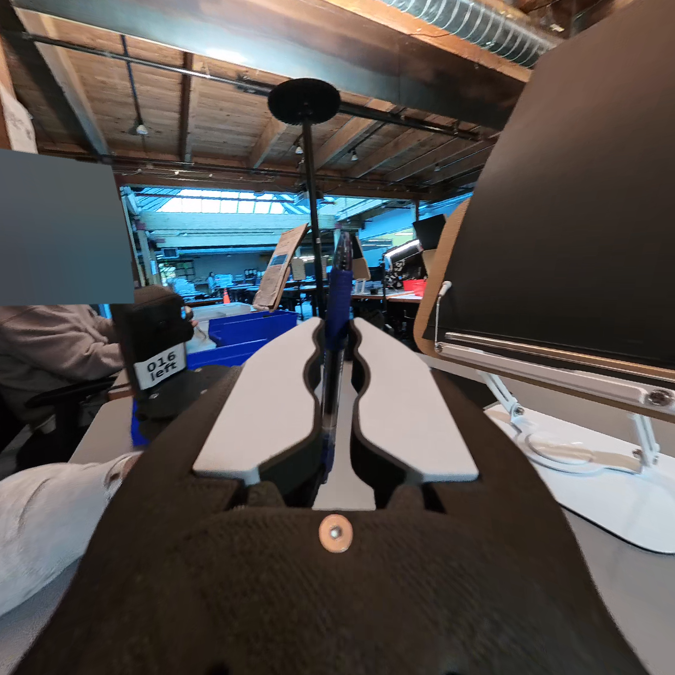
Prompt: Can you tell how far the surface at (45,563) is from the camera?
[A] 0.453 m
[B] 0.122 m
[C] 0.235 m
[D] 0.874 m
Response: [C] 0.235 m

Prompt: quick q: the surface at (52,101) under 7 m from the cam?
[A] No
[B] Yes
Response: [B] Yes

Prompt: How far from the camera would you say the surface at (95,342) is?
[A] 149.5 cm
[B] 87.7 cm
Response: [B] 87.7 cm

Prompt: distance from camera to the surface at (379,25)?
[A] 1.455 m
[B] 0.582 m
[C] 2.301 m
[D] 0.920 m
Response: [C] 2.301 m

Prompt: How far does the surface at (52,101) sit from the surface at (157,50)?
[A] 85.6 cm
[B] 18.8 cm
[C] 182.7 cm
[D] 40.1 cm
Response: [C] 182.7 cm

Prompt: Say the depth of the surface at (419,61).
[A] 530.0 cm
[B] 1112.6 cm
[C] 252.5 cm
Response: [C] 252.5 cm

